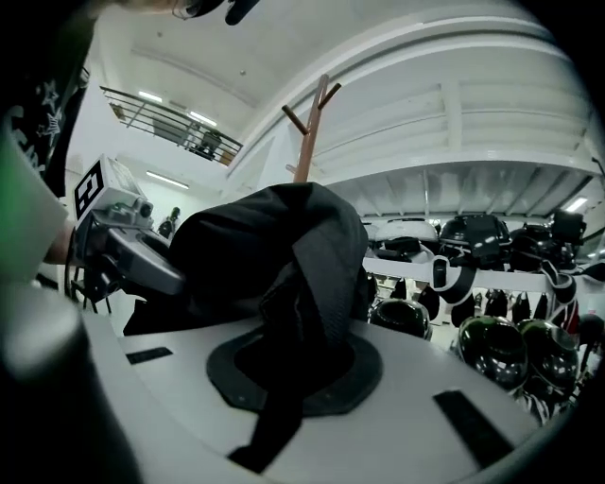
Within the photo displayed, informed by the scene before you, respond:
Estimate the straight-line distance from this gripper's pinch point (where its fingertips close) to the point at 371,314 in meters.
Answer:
0.71

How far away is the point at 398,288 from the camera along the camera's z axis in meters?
0.89

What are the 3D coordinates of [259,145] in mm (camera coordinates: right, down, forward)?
(-624, -1385, 1859)

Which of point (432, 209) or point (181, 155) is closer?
point (432, 209)

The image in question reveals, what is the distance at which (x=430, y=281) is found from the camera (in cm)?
33.9

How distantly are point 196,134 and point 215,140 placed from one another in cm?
54.4

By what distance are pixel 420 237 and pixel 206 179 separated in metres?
4.53

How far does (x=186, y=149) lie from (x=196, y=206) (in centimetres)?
161.6

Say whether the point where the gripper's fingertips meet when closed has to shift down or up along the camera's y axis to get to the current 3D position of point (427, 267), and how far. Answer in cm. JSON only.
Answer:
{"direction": "down", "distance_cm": 4.2}

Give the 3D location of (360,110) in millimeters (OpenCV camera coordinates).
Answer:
(604, -1315, 1110)

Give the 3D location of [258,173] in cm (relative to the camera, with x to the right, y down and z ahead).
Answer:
(-83.2, -125.6, 256.4)

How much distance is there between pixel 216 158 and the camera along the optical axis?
3.29 meters

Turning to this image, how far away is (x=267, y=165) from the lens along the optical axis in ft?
4.21

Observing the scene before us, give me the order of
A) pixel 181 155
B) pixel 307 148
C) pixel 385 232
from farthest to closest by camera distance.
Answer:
pixel 181 155, pixel 385 232, pixel 307 148

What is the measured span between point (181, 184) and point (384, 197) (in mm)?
4798

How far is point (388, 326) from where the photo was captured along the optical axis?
1.665 feet

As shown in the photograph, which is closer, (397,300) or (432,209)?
(397,300)

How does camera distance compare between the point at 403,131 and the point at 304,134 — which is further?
the point at 403,131

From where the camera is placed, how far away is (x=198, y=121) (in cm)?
265.4

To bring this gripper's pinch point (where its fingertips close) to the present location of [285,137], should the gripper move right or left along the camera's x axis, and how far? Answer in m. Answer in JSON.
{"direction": "left", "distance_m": 0.158}

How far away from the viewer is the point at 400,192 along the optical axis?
713mm

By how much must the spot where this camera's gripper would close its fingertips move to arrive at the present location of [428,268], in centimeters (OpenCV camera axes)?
(41.2, 4.5, 25.6)

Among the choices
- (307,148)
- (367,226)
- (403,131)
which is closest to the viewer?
(307,148)

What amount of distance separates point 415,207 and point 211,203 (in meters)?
4.83

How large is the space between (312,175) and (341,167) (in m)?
0.53

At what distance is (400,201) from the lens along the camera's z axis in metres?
0.82

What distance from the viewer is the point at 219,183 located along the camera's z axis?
355.8 centimetres
